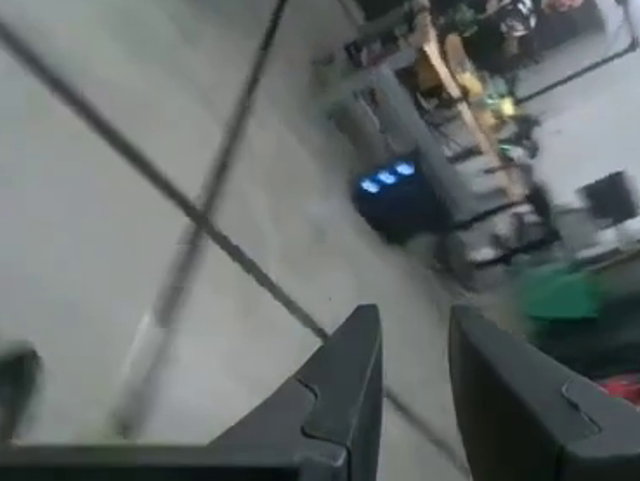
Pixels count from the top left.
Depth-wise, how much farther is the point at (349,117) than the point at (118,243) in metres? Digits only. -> 1.79
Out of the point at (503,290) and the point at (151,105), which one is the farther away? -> point at (503,290)
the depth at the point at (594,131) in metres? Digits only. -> 3.44
